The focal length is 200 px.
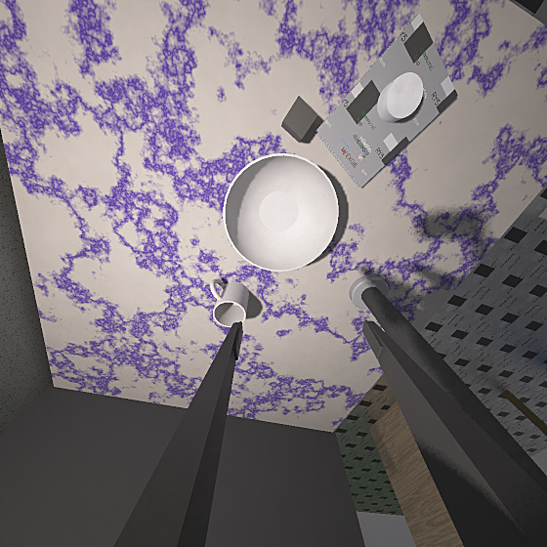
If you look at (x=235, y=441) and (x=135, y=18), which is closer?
(x=135, y=18)

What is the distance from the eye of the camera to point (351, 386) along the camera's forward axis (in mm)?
672

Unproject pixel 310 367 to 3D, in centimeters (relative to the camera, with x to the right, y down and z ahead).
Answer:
(11.4, 29.3, 62.6)

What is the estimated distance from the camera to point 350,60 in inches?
12.31

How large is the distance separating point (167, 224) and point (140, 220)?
0.177 feet

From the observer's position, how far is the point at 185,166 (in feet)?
1.218

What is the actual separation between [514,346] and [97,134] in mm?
2976

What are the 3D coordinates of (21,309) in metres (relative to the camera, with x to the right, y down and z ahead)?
(-0.604, 0.085, 0.481)

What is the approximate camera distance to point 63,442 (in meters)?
0.537

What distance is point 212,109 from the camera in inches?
13.20

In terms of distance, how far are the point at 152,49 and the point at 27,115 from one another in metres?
0.239

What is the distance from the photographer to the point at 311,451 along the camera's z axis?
71.4cm

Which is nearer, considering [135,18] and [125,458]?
[135,18]

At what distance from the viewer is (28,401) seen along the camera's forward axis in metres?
0.580

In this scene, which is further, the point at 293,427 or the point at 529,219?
the point at 529,219

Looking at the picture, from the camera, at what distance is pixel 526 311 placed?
5.292 feet

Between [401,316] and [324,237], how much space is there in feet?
0.671
